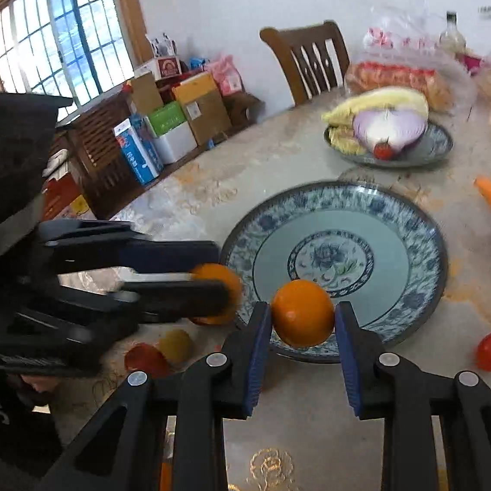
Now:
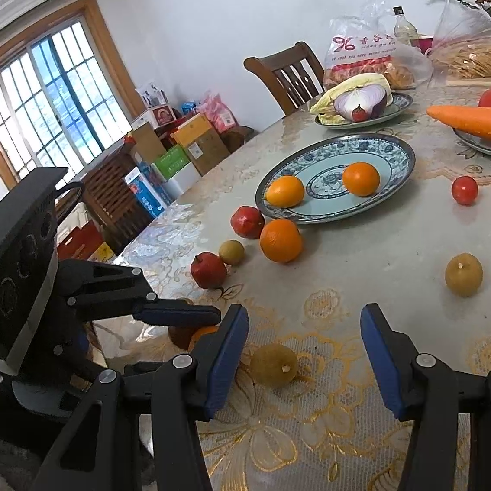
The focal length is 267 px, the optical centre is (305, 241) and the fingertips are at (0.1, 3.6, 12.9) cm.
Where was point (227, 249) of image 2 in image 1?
[170, 343]
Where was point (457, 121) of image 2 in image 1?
out of view
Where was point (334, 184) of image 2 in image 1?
[328, 270]
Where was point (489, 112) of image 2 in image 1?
out of view
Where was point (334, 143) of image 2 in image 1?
[338, 187]
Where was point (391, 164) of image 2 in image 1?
[410, 256]
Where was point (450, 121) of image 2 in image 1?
out of view
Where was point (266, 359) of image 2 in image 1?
out of view
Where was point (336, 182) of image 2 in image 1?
[331, 267]
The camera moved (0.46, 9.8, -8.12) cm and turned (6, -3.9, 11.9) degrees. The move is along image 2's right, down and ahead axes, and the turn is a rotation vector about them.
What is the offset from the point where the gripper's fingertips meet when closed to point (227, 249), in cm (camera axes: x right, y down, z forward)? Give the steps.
Same point in image 1: (170, 343)
Lens distortion: too large to triangulate
Estimated depth ≈ 23.5 cm
Right of the camera ≈ -7.1 cm
Down from the camera ≈ 0.8 cm
From the fingertips = (right, down, depth) − fingertips = (-7.1, 0.8, 23.5) − (0.1, 3.6, 12.9) = (-7.2, -2.8, 10.6) cm
Would the fingertips close on that exact spot? no
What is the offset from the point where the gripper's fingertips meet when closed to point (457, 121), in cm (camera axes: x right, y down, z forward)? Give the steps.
Same point in image 1: out of view, so can't triangulate
Estimated depth ≈ 24.2 cm
Right of the camera ≈ 17.0 cm
Down from the camera ≈ -13.4 cm
From the fingertips = (right, down, depth) − fingertips = (17.0, -13.4, 24.2) − (0.1, 3.6, 12.9) = (16.9, -17.0, 11.3) cm
Would the fingertips close on that exact spot? no
